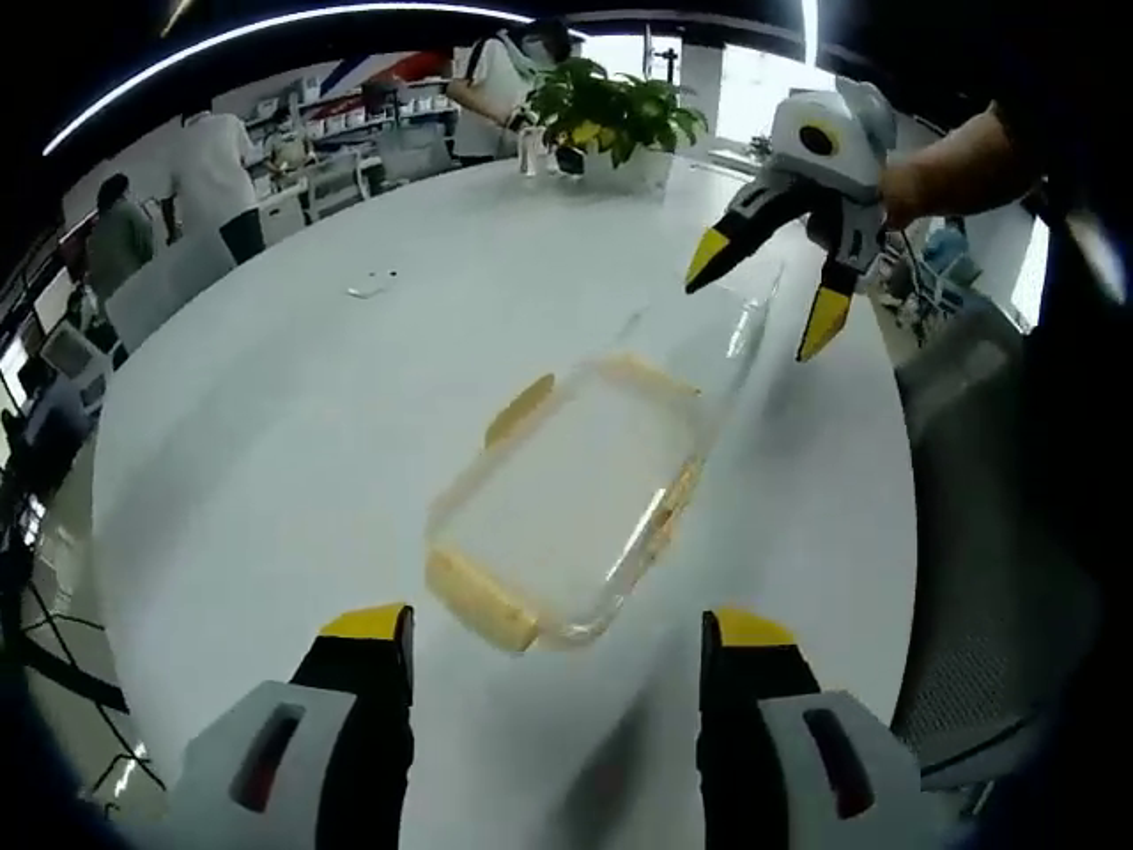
[request] What's the container near (569, 505)'s width? I need it in millimetres. No need to be exact.
[reply] 114 millimetres
[request] Say which is nearer to the lens: the green plant near (620, 119) or the container near (569, 505).
[reply] the container
[request] Using depth, how far is the container near (569, 505) from the green plant near (620, 119)? I need it in millimetres. No need to be exact.
[reply] 744 millimetres
